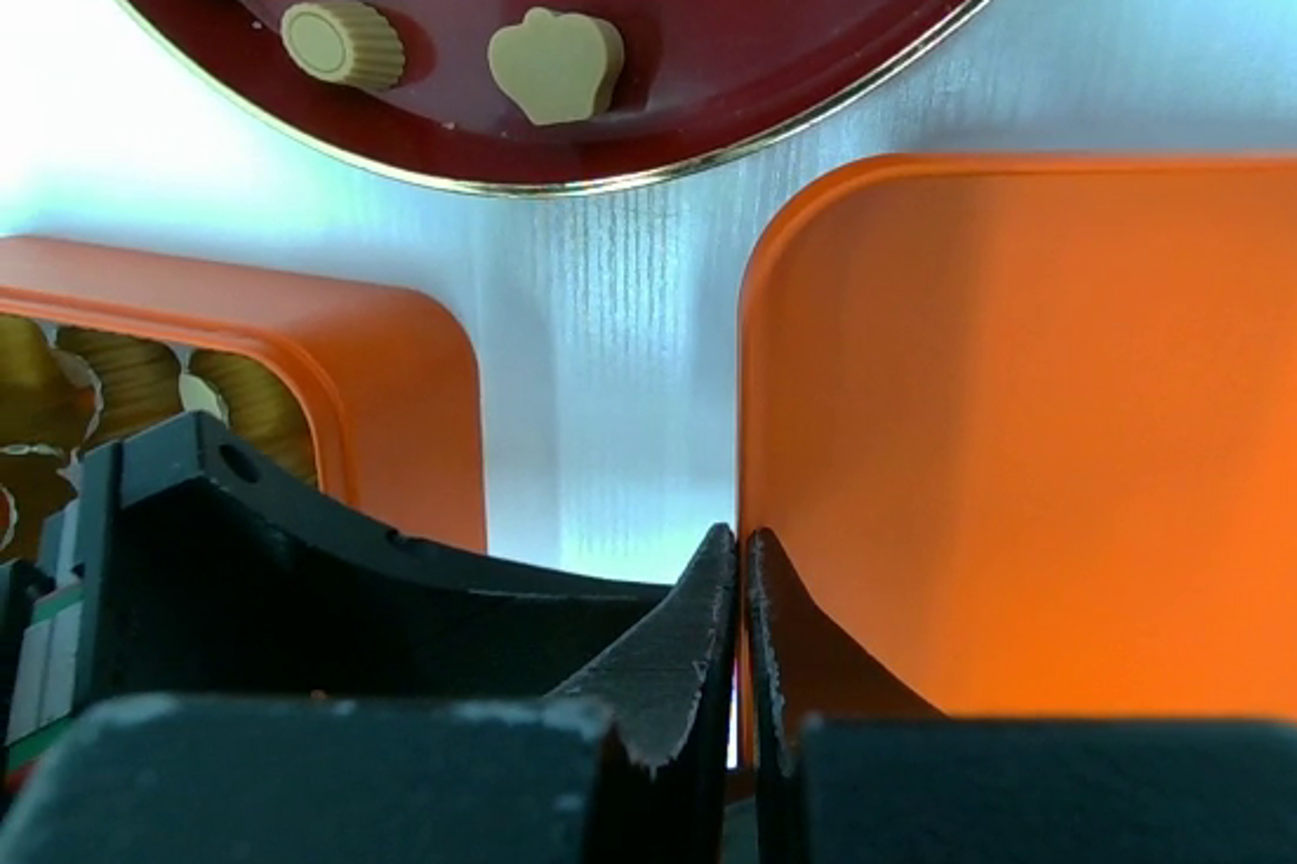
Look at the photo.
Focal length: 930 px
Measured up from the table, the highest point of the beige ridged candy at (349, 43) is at 20 millimeters.
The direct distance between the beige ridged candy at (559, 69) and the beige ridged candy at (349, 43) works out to 54 millimeters.
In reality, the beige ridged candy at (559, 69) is 29 millimeters wide.
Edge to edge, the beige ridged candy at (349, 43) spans 26 millimeters.
